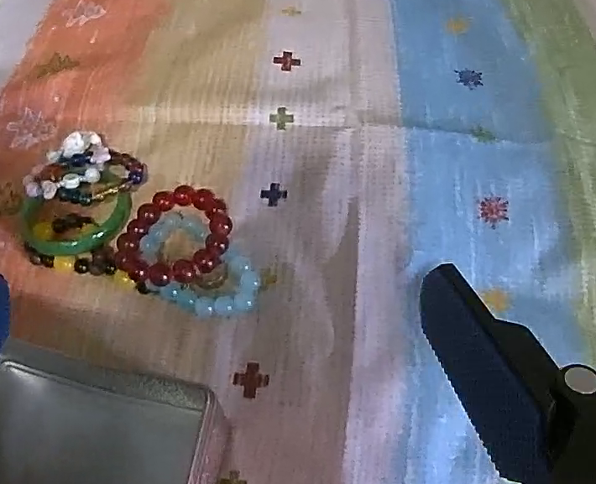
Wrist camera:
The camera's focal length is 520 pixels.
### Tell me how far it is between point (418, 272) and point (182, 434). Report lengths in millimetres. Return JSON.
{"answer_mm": 157}

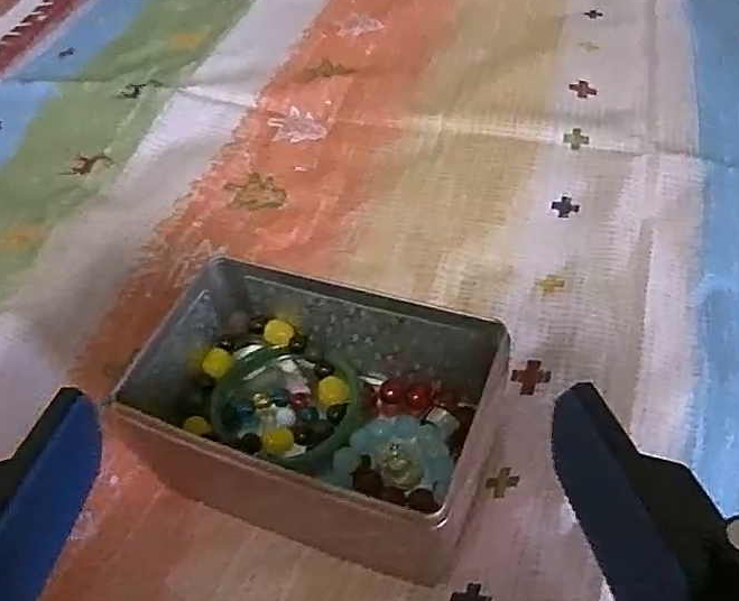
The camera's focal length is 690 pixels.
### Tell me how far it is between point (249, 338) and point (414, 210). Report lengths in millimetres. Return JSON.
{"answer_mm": 130}

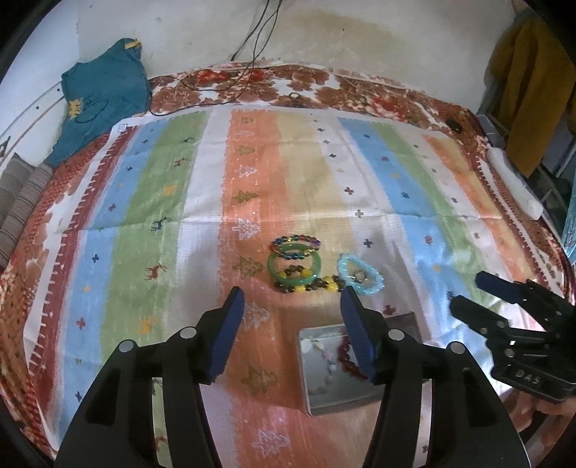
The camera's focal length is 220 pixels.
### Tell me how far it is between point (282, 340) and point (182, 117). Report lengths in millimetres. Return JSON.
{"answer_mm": 608}

